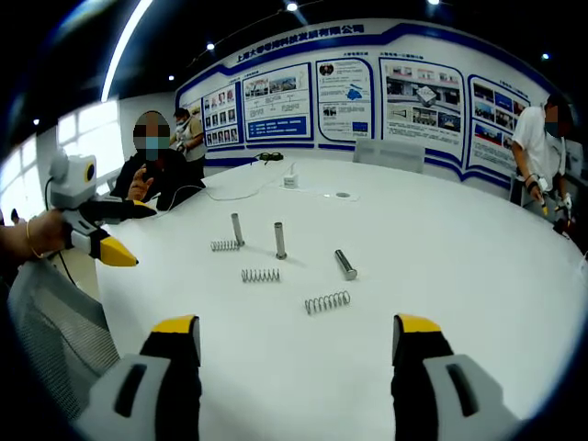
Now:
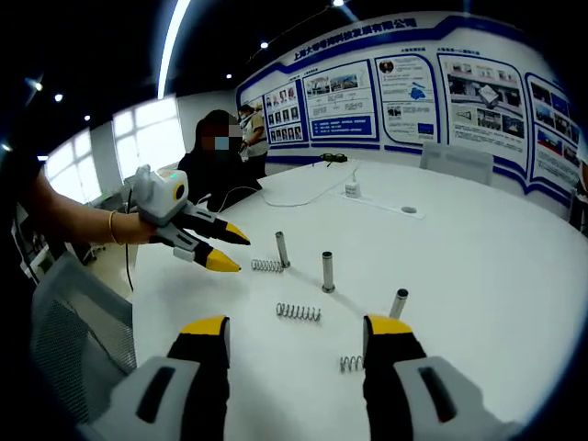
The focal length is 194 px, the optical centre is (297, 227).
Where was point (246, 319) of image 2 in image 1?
[216, 289]
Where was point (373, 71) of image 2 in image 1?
[313, 73]
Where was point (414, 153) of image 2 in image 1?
[347, 150]
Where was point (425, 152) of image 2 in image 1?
[358, 149]
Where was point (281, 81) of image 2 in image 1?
[221, 83]
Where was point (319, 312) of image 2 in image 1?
[278, 272]
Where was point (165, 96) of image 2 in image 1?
[109, 98]
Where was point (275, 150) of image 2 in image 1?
[211, 153]
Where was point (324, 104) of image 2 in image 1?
[262, 106]
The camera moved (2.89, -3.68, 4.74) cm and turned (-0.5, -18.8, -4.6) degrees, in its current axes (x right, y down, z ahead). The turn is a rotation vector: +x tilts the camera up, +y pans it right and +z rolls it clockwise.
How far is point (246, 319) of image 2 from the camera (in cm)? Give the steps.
Match in image 1: (216, 289)
Lens distortion: too large to triangulate
Estimated depth ≈ 21.2 cm
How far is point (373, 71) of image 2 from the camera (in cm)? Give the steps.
Match in image 1: (313, 73)
Lens distortion: too large to triangulate
Estimated depth ≈ 156.0 cm
